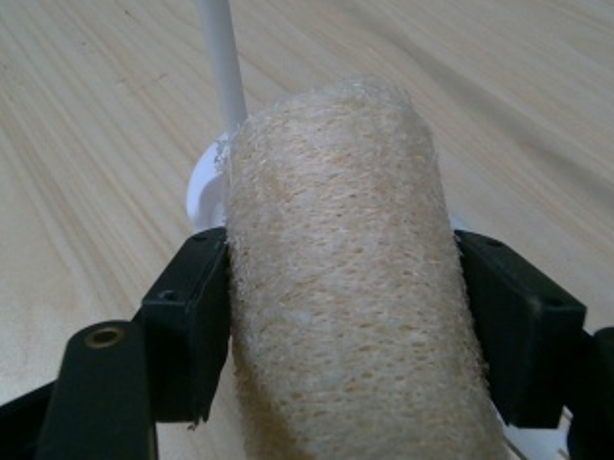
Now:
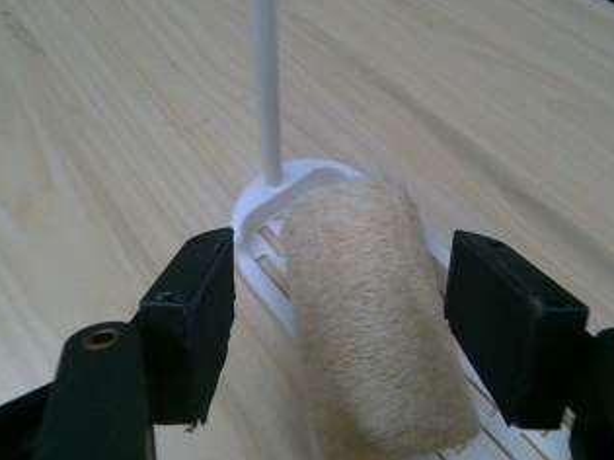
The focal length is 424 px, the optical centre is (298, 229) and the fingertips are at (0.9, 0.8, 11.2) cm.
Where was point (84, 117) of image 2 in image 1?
[17, 76]
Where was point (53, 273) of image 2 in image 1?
out of view
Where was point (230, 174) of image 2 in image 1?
[193, 137]
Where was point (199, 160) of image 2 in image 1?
[155, 122]
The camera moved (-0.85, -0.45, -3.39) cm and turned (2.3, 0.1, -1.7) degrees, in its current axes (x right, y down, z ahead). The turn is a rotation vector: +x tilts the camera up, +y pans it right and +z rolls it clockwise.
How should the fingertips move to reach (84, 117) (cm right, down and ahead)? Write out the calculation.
Match in image 1: (17, 76)
Lens distortion: small
Without the rotation = (17, 76) rotated by (-2.3, -0.1, 1.7) degrees = (24, 87)
Shift in x = 24 - 84 = -60 px
Pixels from centre = 24 - 298 = -274 px
Depth = (focal length * move right - pixels from centre * move ahead) / shift = (424 * (-0.85) - (-274) * (-3.39)) / (-60) = (-360.4 - 928.86) / (-60) = -1289.26 / (-60) = 21.5 cm
Right of the camera = (x - centre x) * depth / focal length = (84 - 298) * 21.5 / 424 = -10.9 cm
Down from the camera = (y - centre y) * depth / focal length = (117 - 229) * 21.5 / 424 = -5.7 cm
From the fingertips = (right, down, depth) - fingertips = (-10.9, -5.7, 21.5) - (0.9, 0.8, 11.2) = (-11.8, -6.5, 10.3) cm
Would the fingertips close on that exact spot? no
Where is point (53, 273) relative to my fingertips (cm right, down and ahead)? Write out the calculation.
Match in image 1: out of view, so can't triangulate
Depth: about 17.4 cm
Right of the camera = (x - centre x) * depth / focal length = (53 - 298) * 17.4 / 424 = -10.1 cm
Down from the camera = (y - centre y) * depth / focal length = (273 - 229) * 17.4 / 424 = 1.8 cm
From the fingertips = (right, down, depth) - fingertips = (-10.1, 1.8, 17.4) - (0.9, 0.8, 11.2) = (-11.0, 1.0, 6.2) cm
Would the fingertips close on that exact spot? no
